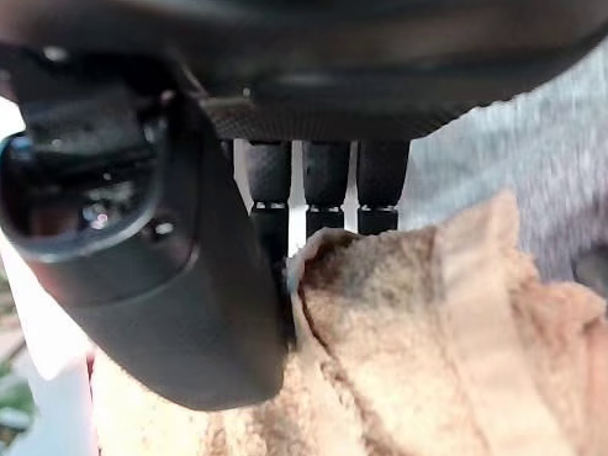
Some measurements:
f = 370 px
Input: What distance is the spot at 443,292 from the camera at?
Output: 10.1 cm
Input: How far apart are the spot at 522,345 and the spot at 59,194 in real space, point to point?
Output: 10.9 cm
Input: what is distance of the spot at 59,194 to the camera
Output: 6.3 cm
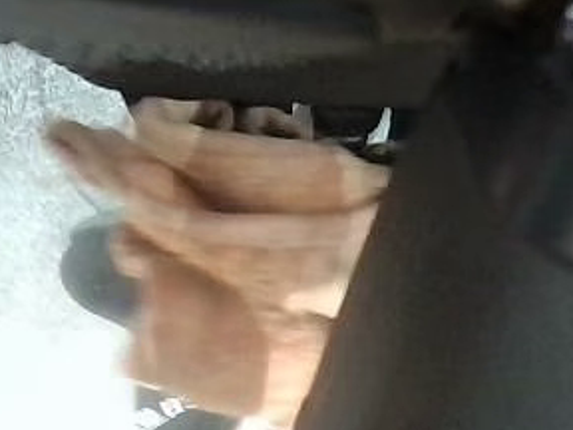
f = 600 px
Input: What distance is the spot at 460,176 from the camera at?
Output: 5.8 cm
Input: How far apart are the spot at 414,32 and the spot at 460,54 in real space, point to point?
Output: 0.5 cm
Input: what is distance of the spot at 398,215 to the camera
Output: 6.8 cm
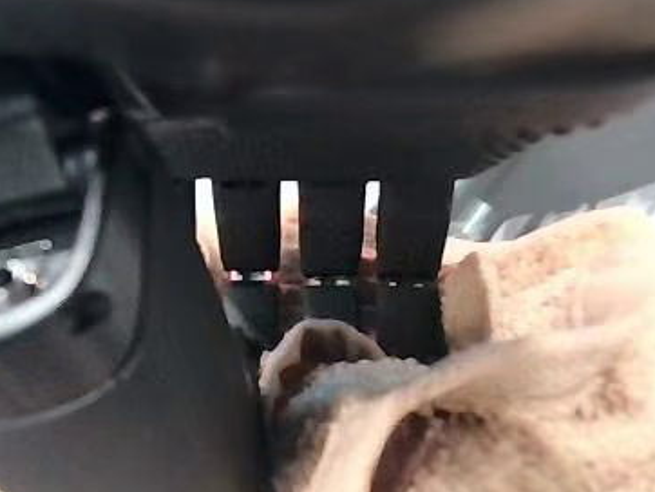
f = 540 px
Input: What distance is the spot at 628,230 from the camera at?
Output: 11.3 cm
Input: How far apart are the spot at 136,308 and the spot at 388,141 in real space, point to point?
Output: 3.8 cm
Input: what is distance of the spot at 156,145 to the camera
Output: 7.2 cm
